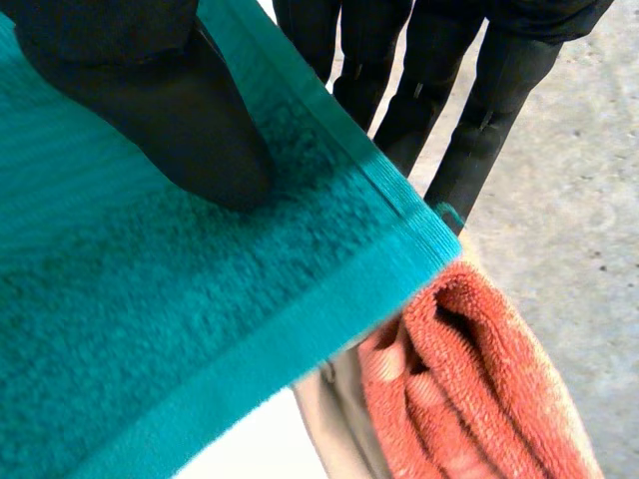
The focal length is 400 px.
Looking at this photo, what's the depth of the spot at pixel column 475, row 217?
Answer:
22.6 in
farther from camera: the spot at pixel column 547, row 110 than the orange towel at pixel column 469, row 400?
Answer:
yes
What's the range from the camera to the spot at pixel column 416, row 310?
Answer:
6.8 in
